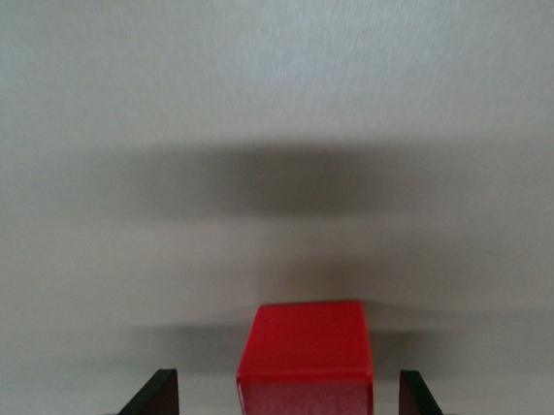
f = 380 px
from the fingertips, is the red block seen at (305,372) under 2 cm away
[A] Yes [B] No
[B] No
